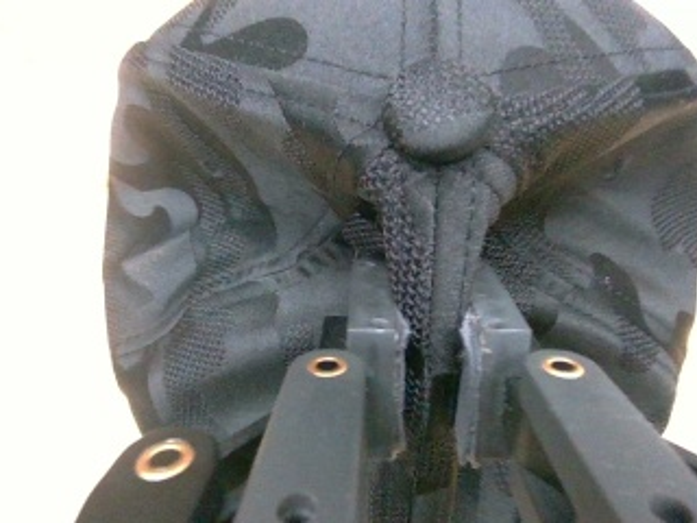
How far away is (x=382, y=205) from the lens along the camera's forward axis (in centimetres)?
8.6

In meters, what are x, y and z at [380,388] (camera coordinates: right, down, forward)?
(0.005, 0.021, 0.078)

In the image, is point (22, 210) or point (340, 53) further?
point (22, 210)

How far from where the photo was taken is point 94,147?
8.84 inches

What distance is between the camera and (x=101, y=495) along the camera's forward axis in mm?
54

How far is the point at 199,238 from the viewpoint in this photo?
0.121 metres

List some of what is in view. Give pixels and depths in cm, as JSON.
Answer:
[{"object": "button", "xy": [441, 107], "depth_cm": 8.4}]

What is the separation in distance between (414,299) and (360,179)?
2.4cm

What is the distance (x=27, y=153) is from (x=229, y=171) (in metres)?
0.171

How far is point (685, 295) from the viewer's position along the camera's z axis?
0.112 meters

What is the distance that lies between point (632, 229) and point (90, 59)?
253mm

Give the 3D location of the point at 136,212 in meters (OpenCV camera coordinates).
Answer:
(-0.053, -0.012, 0.122)

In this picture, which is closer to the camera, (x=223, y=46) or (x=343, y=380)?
(x=343, y=380)

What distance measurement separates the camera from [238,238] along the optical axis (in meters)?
0.118

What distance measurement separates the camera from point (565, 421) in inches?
2.31

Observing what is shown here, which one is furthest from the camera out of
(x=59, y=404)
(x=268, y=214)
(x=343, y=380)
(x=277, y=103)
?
(x=59, y=404)

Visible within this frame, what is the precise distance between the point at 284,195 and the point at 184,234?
3.1cm

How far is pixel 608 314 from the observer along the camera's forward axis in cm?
10.5
